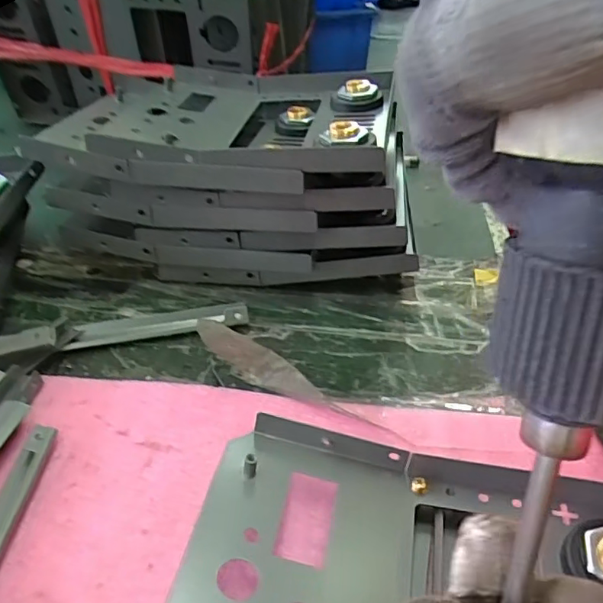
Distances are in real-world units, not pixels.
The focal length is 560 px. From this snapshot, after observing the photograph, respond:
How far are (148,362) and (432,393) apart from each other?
0.166 m

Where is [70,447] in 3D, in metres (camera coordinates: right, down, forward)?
(-0.114, 0.072, 0.274)

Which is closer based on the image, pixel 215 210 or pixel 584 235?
pixel 584 235

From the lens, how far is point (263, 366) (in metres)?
0.306

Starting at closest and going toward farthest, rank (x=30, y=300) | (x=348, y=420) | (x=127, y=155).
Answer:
(x=348, y=420) → (x=127, y=155) → (x=30, y=300)

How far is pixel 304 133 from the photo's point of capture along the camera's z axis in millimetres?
416

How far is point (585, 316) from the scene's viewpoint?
8.8 cm

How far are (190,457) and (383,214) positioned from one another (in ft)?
0.589

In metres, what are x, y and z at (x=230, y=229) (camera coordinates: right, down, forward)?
(-0.045, -0.046, 0.359)

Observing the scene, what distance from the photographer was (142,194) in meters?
0.352

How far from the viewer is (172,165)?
1.095 feet

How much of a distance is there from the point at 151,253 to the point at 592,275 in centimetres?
32.9

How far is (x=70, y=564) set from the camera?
0.230 meters

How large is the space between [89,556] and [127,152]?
22.1 cm

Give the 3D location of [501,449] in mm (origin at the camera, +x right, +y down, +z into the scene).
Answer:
(100, 75, 280)

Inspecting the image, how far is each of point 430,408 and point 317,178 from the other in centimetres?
14.5

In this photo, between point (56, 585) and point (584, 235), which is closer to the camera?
point (584, 235)

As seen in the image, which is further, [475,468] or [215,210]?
[215,210]

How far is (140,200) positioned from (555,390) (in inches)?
12.16

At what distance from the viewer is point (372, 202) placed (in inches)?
13.19

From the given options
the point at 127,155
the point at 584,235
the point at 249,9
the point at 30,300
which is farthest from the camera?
the point at 249,9

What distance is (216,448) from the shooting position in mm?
275

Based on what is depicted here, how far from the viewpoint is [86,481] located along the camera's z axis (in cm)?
26.0
